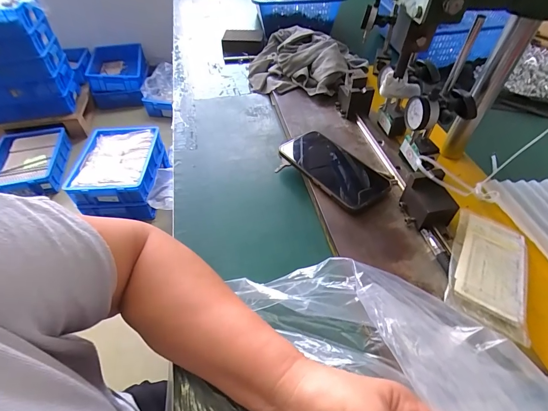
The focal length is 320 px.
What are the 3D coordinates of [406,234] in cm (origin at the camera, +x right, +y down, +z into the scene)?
(15.9, 3.5, 38.5)

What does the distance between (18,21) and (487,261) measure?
2291 mm

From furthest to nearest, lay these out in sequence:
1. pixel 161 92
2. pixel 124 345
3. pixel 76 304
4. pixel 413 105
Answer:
pixel 161 92, pixel 124 345, pixel 413 105, pixel 76 304

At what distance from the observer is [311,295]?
12.22 inches

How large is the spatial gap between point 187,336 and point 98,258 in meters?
0.10

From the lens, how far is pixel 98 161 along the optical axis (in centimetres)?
141.0

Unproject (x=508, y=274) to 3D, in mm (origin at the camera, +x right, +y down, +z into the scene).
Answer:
(242, 71, 330)

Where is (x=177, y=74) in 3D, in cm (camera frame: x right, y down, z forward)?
(-21.9, -29.5, 72.4)

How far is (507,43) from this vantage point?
362mm

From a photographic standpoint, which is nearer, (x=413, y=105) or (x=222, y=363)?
(x=222, y=363)

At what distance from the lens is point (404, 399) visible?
22.2 centimetres

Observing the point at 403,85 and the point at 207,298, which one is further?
the point at 403,85

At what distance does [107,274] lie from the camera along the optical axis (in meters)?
0.26

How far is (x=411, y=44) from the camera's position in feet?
1.10

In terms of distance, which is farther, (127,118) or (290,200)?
(127,118)

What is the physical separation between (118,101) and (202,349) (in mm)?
2285

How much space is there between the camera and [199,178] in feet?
1.59

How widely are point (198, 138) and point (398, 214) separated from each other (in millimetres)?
346

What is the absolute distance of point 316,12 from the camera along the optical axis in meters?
0.73

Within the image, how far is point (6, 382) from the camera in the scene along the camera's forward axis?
170 mm

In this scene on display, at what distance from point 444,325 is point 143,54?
2.32 metres

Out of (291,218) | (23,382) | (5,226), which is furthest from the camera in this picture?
(291,218)

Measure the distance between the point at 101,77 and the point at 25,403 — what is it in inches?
94.10
